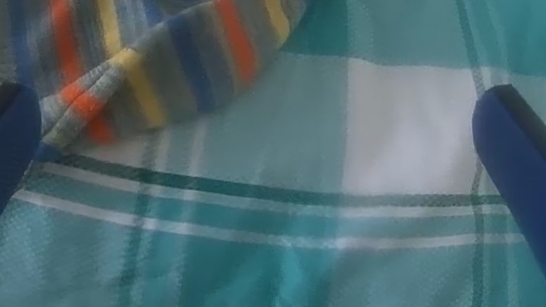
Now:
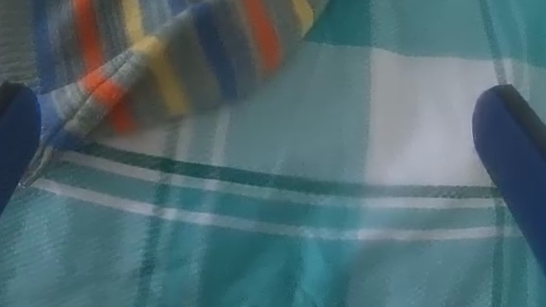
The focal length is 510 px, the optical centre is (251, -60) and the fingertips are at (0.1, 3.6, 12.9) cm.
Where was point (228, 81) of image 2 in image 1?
[205, 93]
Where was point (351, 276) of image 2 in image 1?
[331, 285]
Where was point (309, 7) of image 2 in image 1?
[285, 18]
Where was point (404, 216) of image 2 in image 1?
[383, 225]
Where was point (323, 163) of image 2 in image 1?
[301, 173]
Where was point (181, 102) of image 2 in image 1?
[158, 113]
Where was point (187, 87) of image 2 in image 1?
[164, 99]
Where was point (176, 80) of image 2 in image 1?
[154, 92]
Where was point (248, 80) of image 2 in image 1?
[225, 92]
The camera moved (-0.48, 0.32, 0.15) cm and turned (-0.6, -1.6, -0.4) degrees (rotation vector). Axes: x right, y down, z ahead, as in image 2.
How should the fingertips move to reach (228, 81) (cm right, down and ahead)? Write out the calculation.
Same point in image 1: (205, 93)
Lens distortion: small
Without the rotation = (205, 93) rotated by (0.6, 1.6, 0.4) degrees = (218, 87)
Shift in x = 218 − 228 = -10 px
Pixels from centre = 218 − 251 = -33 px
Depth = (focal length × move right − pixels from centre × move ahead) ÷ shift = (510 × (-0.48) − (-33) × 0.15) ÷ (-10) = (-244.8 − (-4.95)) ÷ (-10) = -239.85 ÷ (-10) = 24.0 cm
Right of the camera ≈ -1.1 cm
Down from the camera ≈ 6.8 cm
Offset = (right, down, depth) − fingertips = (-1.1, 6.8, 24.0) − (0.1, 3.6, 12.9) = (-1.2, 3.2, 11.1) cm
Between the fingers? no
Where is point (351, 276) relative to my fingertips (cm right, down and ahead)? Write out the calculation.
Same point in image 1: (331, 285)
Lens distortion: too large to triangulate
Depth ≈ 18.9 cm
Right of the camera ≈ 4.5 cm
Down from the camera ≈ 15.0 cm
Offset = (right, down, depth) − fingertips = (4.5, 15.0, 18.9) − (0.1, 3.6, 12.9) = (4.4, 11.4, 6.0) cm
Between the fingers? no
